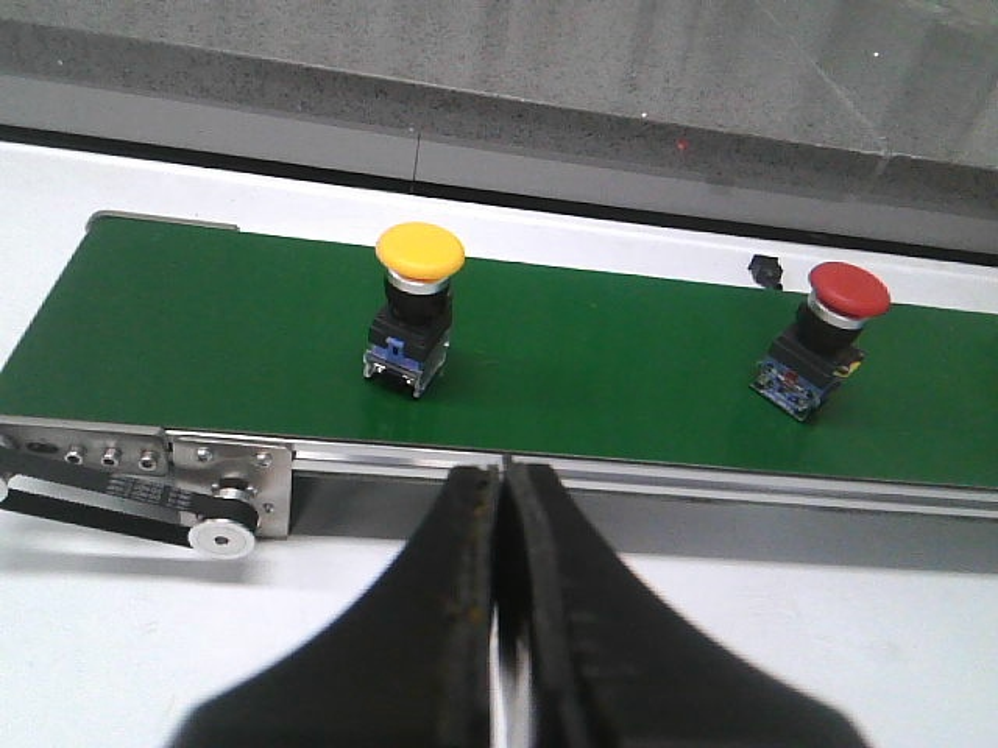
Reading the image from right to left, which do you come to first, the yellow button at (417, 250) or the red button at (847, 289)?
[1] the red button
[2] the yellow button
1
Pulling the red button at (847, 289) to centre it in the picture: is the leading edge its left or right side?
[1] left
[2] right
1
